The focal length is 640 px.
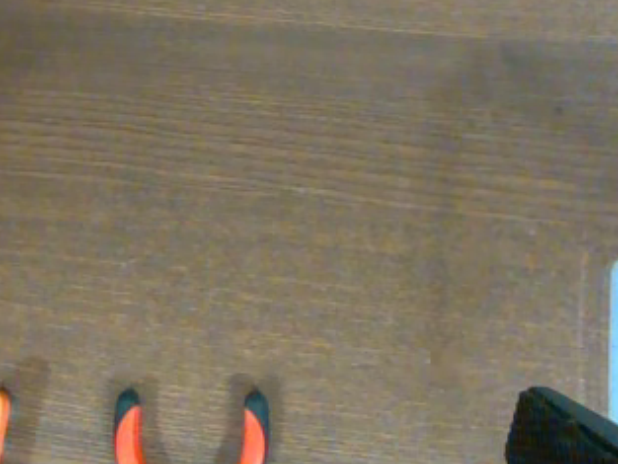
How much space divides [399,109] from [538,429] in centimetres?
27.9

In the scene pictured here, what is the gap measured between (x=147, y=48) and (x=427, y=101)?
16.3cm

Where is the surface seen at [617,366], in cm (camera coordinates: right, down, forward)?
(14.2, 6.2, 32.7)

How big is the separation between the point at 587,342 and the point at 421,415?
0.087 metres

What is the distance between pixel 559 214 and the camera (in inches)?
13.61

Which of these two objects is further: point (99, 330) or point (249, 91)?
point (249, 91)

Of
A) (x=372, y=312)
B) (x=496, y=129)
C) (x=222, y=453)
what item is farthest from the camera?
(x=496, y=129)

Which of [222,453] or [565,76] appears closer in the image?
[222,453]

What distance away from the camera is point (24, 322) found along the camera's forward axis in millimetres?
320

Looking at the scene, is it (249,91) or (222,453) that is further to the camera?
(249,91)

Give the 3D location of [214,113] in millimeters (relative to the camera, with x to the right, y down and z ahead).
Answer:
(-54, -67, 354)

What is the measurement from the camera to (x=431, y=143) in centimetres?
35.4

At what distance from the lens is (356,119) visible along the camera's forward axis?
0.356m

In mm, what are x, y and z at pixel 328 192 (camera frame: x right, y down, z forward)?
(9, -21, 345)

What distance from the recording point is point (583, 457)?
8.5 centimetres

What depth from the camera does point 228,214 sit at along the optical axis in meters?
0.340

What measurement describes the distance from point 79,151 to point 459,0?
23.3cm

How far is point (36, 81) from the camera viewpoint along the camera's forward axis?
0.357m

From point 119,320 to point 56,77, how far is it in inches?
5.91

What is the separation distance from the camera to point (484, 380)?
0.323 metres

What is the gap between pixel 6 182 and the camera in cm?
34.0

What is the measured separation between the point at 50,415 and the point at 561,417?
0.920 ft

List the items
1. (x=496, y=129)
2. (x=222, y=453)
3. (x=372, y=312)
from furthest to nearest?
(x=496, y=129) > (x=372, y=312) > (x=222, y=453)
